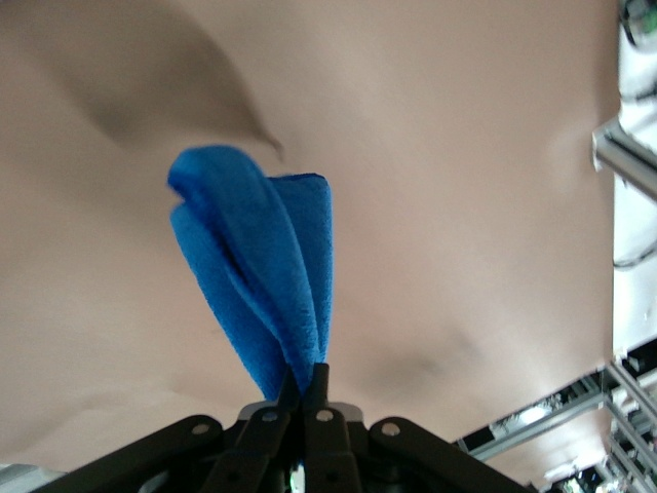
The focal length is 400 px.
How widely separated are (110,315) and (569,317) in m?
1.079

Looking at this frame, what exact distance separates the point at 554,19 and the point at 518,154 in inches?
7.03

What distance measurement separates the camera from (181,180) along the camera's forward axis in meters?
0.193

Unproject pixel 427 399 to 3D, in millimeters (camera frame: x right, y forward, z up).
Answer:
(282, 1169, -436)

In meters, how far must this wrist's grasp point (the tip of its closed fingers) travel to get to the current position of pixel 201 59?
0.327

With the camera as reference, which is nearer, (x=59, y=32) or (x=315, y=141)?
(x=59, y=32)

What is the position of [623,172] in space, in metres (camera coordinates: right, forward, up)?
(0.434, 0.586, 0.117)

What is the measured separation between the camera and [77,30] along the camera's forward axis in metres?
0.320

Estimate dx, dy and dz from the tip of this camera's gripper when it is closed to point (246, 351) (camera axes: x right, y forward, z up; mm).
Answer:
(-25, 3, 20)

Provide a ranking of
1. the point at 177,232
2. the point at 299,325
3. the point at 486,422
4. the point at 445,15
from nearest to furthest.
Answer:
1. the point at 299,325
2. the point at 177,232
3. the point at 445,15
4. the point at 486,422

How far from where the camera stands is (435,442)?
105 millimetres

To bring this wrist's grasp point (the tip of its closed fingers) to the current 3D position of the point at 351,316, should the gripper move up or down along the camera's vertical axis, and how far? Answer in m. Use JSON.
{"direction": "down", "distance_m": 0.059}

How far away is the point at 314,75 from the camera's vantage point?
0.403 m

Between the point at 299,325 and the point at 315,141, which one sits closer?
the point at 299,325

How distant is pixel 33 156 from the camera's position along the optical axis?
14.82 inches

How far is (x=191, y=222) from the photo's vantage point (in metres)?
0.184

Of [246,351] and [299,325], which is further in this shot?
[246,351]

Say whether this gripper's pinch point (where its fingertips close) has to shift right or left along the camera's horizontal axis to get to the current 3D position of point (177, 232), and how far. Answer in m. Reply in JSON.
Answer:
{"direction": "left", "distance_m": 0.068}

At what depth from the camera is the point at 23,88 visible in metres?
0.337

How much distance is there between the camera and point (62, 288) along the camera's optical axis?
0.494m

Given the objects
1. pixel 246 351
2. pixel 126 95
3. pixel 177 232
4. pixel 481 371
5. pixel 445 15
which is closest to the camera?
pixel 246 351

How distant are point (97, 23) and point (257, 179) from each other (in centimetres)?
25.6

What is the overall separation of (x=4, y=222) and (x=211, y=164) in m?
0.363

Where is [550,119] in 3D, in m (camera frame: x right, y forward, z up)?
(0.300, 0.541, 0.180)

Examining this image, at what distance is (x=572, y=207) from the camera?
70.3 centimetres

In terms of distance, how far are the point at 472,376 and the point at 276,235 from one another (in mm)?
1138

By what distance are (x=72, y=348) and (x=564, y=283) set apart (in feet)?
3.187
